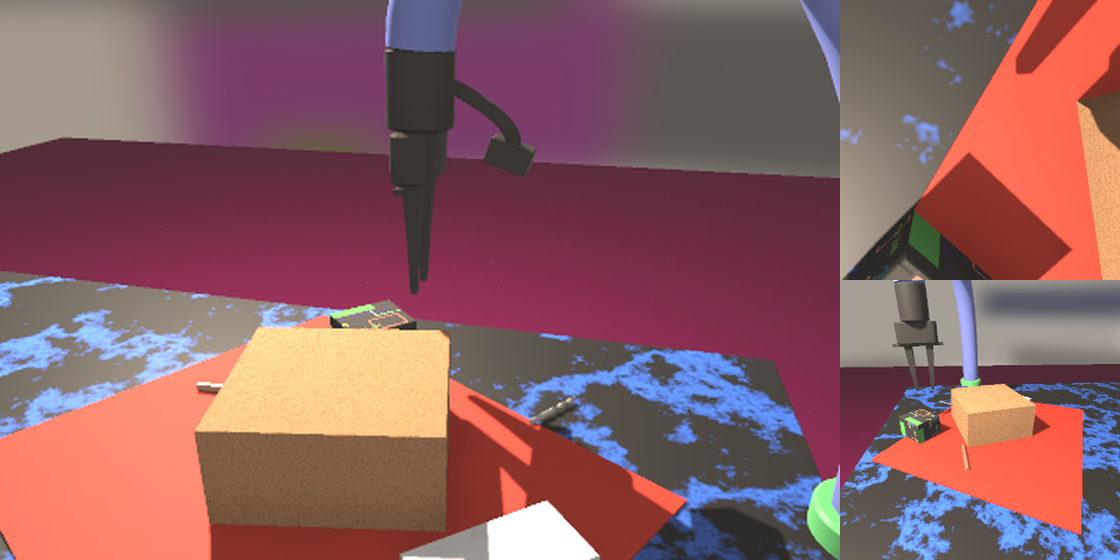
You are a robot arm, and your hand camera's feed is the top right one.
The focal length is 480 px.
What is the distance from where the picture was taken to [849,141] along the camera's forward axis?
23.4 cm

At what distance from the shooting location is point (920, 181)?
241 mm

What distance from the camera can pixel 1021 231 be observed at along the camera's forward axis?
0.815ft

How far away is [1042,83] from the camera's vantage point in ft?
0.758

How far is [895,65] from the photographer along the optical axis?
227mm
